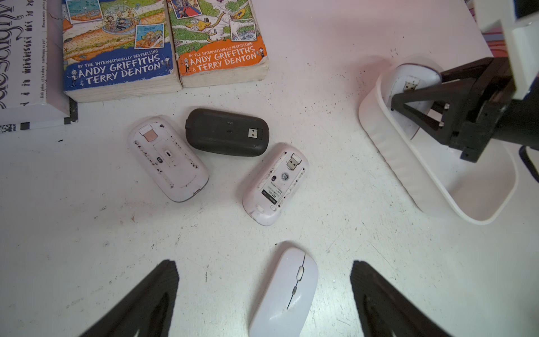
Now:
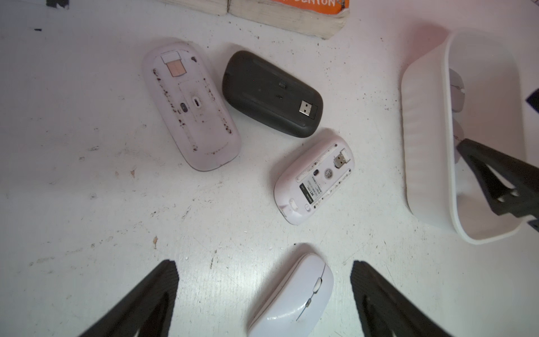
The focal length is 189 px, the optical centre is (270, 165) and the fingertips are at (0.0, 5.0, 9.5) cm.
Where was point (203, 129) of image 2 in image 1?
[175, 170]
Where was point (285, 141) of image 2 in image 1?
[247, 162]
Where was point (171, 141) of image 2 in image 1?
[157, 187]
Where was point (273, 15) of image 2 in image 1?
[215, 78]
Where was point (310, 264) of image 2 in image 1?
[290, 256]
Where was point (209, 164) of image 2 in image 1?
[184, 195]
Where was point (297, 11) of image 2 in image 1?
[230, 70]
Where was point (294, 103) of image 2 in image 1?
[243, 132]
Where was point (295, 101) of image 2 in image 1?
[243, 130]
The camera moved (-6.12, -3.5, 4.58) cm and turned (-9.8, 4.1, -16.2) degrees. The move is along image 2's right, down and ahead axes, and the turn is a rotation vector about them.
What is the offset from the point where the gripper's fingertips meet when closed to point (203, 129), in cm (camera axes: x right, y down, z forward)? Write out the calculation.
In image 1: (175, 170)
Lens distortion: small
Without the rotation = (175, 170) rotated by (9.8, -4.1, 16.2) degrees = (162, 107)
Parallax in x = 162 - 203 = -41 px
Pixels from centre = 162 - 270 = -108 px
Depth = (focal length * move right - pixels from centre * move ahead) / parallax = (189 * (-6.12) - (-108) * 4.58) / (-41) = (-1156.68 - (-494.64)) / (-41) = -662.04 / (-41) = 16.1 cm
Right of the camera ~ -5.7 cm
Down from the camera ~ -2.9 cm
From the fingertips = (right, down, depth) - fingertips = (-5.7, -2.9, 16.1) - (0.0, 5.0, 9.5) = (-5.7, -7.9, 6.6) cm
If I closed now, would that point be between the fingertips? no
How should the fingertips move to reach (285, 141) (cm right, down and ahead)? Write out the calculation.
In image 1: (247, 162)
Lens distortion: small
Without the rotation = (247, 162) rotated by (9.8, -4.1, 16.2) degrees = (239, 121)
Parallax in x = 239 - 285 = -46 px
Pixels from centre = 239 - 270 = -31 px
Depth = (focal length * move right - pixels from centre * move ahead) / parallax = (189 * (-6.12) - (-31) * 4.58) / (-46) = (-1156.68 - (-141.98)) / (-46) = -1014.7 / (-46) = 22.1 cm
Right of the camera ~ 1.8 cm
Down from the camera ~ -2.6 cm
From the fingertips = (right, down, depth) - fingertips = (1.8, -2.6, 22.1) - (0.0, 5.0, 9.5) = (1.8, -7.6, 12.6) cm
If I closed now, would that point be between the fingertips? no
